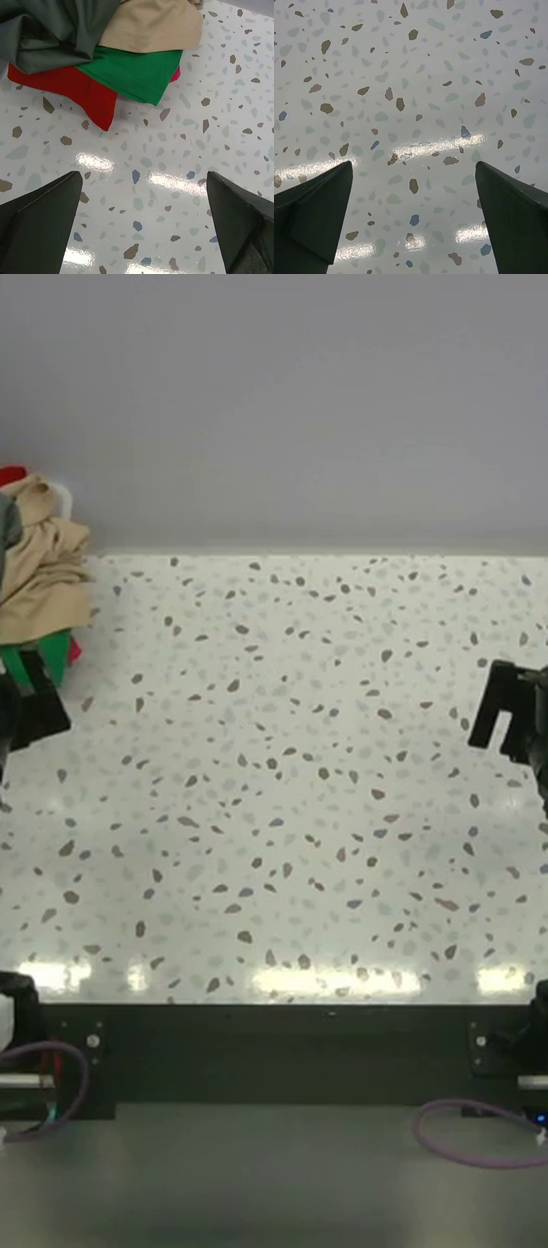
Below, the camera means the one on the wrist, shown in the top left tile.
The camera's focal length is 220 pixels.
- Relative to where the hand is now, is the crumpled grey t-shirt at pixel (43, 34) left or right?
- Left
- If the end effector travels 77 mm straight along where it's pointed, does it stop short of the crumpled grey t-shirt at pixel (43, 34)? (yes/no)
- Yes
